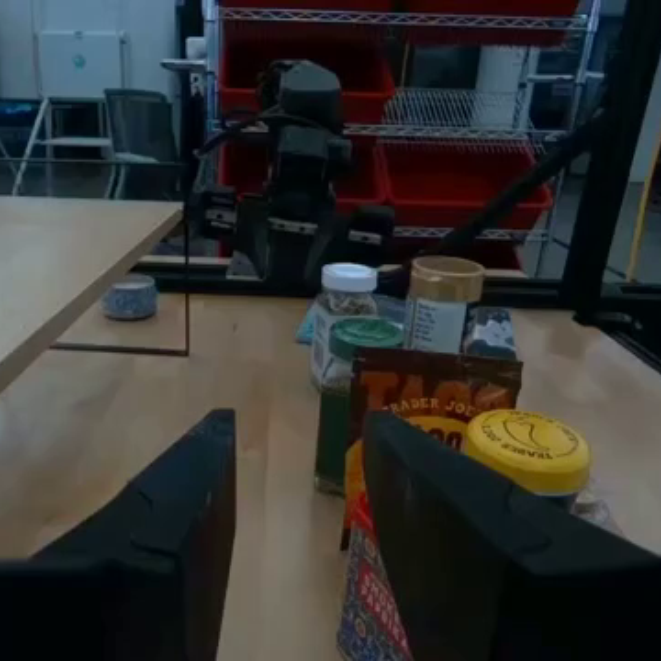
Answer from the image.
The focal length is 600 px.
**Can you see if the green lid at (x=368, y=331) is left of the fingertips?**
Nope.

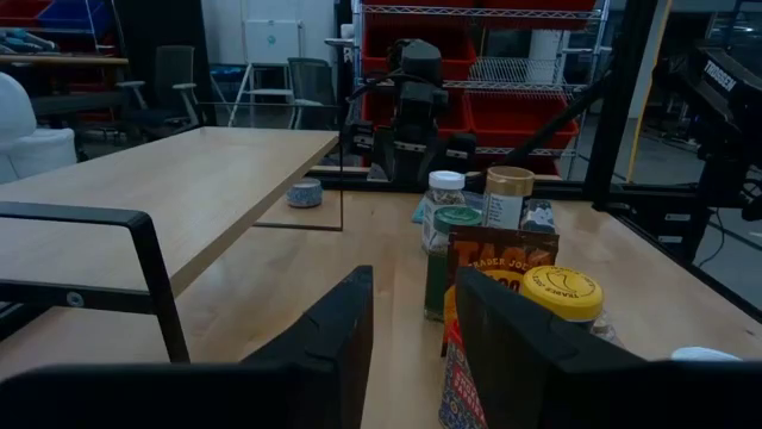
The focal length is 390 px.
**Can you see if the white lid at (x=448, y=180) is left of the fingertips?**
Nope.

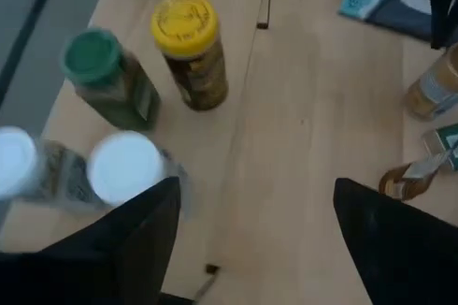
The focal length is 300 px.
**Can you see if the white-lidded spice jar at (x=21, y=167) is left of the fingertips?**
Yep.

